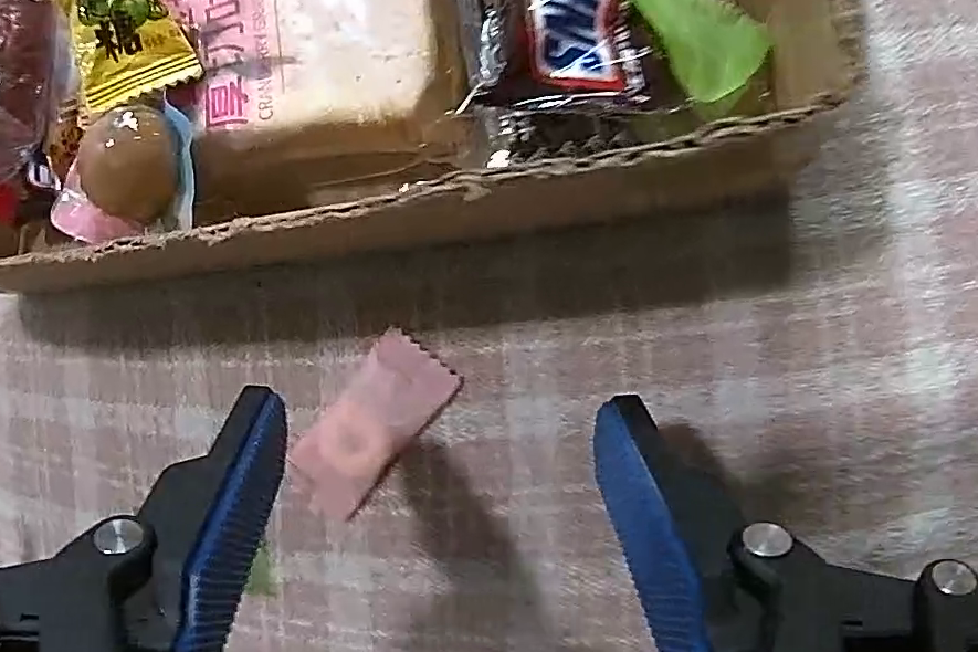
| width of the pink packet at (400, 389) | 2.1cm |
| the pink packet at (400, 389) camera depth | 16.2cm |
